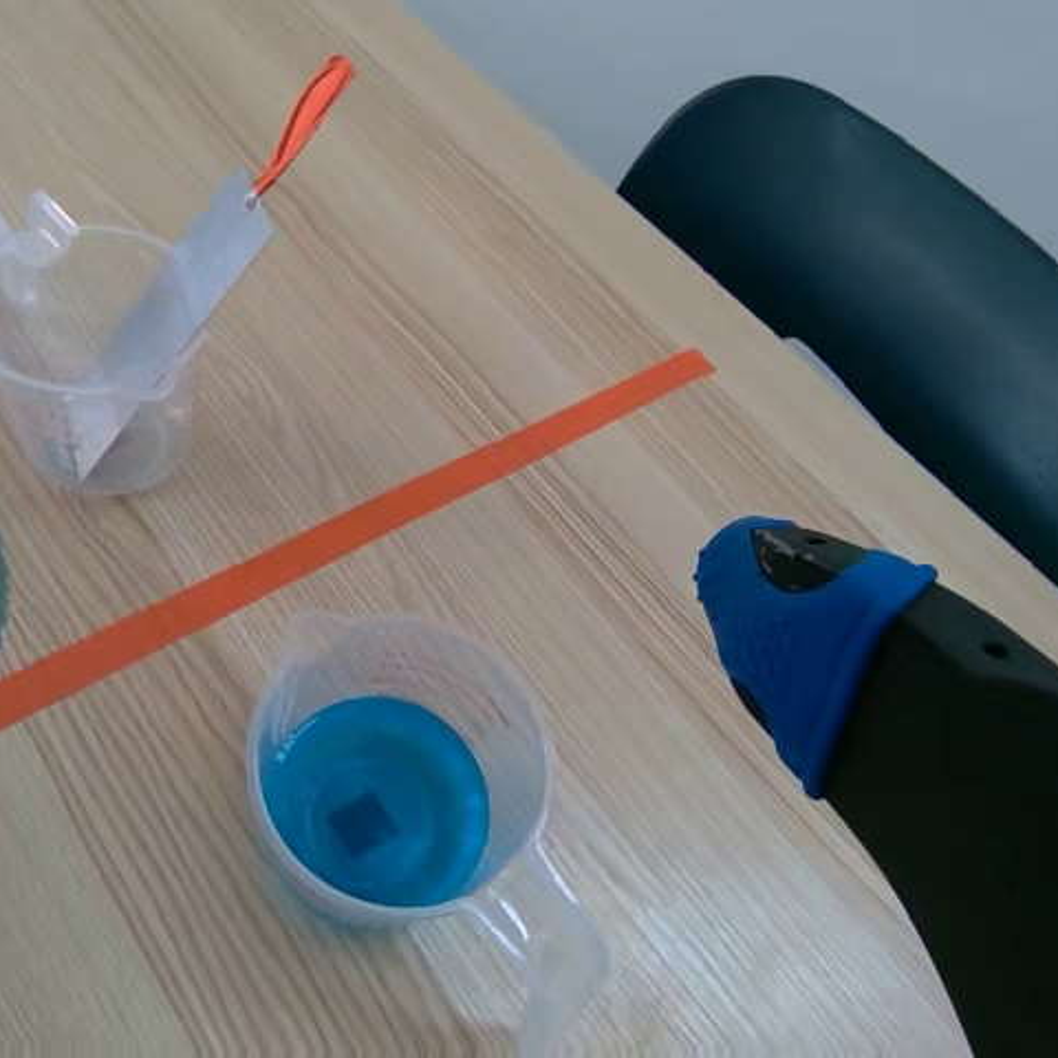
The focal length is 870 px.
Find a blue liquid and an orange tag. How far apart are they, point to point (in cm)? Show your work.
Blue liquid: at (373, 792), depth ≈ 32.8 cm
Orange tag: at (329, 78), depth ≈ 30.3 cm
Gap in the image plane ≈ 26.0 cm
Depth gap = 32.8 − 30.3 = 2.5 cm
Distance = √(gap in the image plane² + depth gap²) = √(26.0² + 2.5²) = 26.1 cm
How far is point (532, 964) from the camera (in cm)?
31.3
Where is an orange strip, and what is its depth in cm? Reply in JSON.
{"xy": [104, 651], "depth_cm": 35.1}
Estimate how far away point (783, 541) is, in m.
0.099
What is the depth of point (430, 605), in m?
0.395
